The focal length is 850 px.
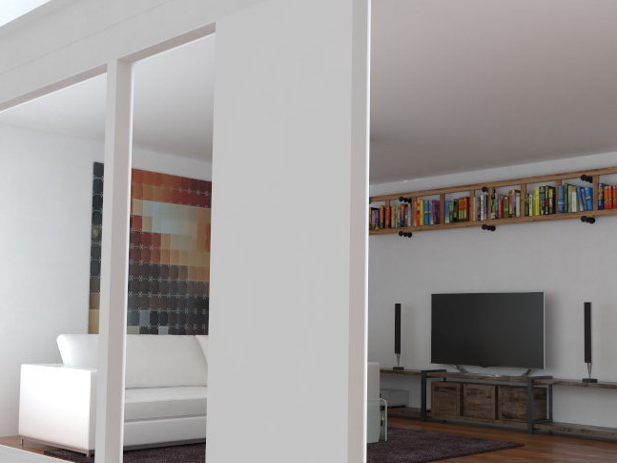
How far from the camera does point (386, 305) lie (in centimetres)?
925

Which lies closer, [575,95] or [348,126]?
[348,126]

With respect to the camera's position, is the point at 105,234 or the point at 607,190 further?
the point at 607,190

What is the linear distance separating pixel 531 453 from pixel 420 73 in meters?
3.00

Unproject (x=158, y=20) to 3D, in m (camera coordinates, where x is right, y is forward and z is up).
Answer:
(-0.75, 4.23, 1.05)

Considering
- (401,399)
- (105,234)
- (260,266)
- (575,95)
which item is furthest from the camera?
(401,399)

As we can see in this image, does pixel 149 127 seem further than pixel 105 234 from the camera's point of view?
Yes

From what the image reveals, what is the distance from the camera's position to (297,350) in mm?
3233

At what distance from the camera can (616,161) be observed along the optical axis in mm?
7651

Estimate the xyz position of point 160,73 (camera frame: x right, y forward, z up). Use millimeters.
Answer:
(-943, 5389, 1001)

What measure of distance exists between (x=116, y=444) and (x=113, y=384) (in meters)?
0.30

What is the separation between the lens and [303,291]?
3.24m

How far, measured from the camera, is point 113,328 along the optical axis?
415 centimetres

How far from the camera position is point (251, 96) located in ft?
11.6

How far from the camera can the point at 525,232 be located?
8.19m

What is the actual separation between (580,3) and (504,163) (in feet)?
13.4

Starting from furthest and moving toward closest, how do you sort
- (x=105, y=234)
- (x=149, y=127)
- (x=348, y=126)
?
1. (x=149, y=127)
2. (x=105, y=234)
3. (x=348, y=126)

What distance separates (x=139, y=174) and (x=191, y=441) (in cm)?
267

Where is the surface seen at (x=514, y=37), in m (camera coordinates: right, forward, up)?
(1.11, 4.71, 1.05)

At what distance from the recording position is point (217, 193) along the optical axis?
3641 millimetres

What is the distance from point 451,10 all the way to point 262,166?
150 cm

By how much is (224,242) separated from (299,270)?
1.53ft

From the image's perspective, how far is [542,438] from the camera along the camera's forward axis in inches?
286
